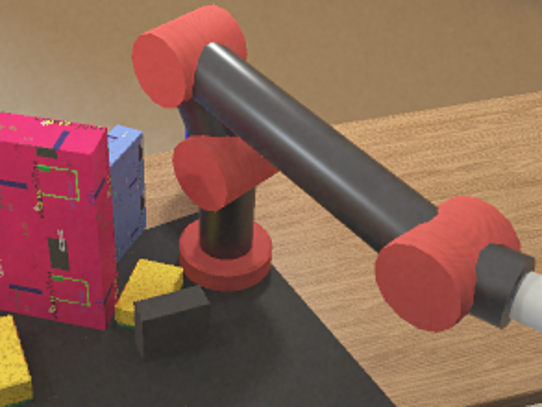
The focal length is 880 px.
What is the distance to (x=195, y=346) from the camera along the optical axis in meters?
1.072

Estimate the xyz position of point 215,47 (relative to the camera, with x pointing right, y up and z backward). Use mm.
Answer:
(-65, 181, -1014)

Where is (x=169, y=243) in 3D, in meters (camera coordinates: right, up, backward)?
(-0.142, -0.055, -1.221)

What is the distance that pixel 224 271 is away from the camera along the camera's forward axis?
1.134m

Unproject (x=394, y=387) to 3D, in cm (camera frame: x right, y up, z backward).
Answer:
(14.1, -21.3, -105.7)

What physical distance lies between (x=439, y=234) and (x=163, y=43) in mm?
377

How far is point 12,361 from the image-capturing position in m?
0.987

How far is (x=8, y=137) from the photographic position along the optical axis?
0.930 m

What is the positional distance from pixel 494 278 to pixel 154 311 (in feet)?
1.279

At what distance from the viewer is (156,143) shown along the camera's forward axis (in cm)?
293.8

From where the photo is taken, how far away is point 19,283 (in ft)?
3.487

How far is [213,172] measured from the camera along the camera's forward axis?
1038mm

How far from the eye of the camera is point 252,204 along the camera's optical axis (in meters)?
1.119

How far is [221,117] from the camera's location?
0.997 meters
